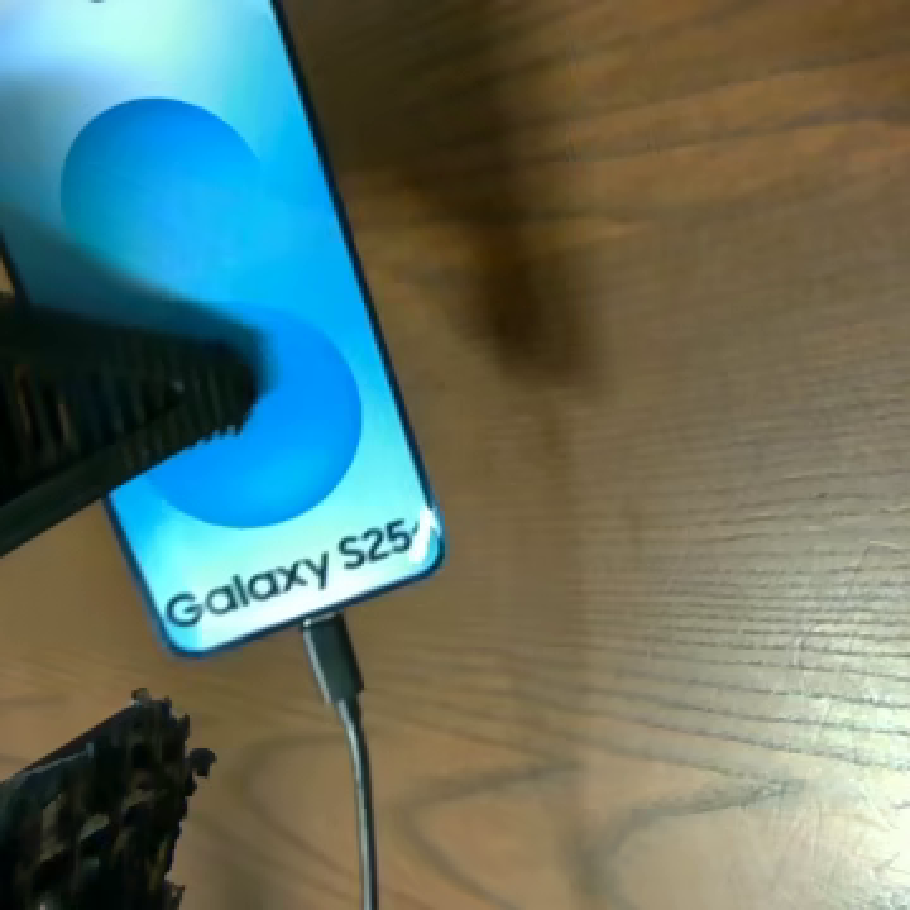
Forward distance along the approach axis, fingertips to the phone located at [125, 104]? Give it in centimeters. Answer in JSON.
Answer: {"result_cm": 12.2}
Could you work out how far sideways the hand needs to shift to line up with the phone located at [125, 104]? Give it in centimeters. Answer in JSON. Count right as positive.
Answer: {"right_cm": -9.6}
